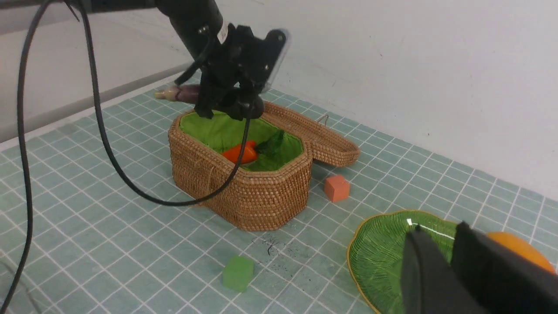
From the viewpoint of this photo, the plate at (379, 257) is 0.664 meters away.
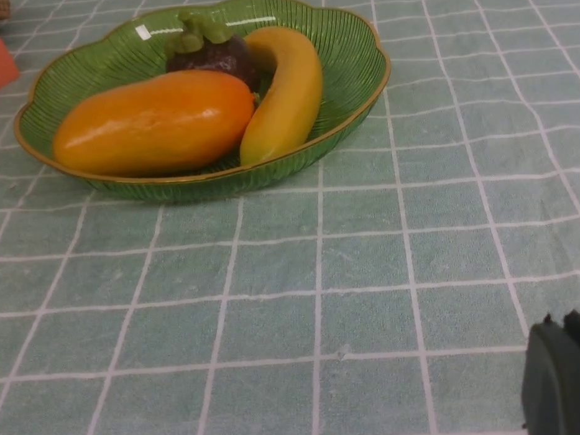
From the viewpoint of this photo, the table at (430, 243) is 0.297 meters away.
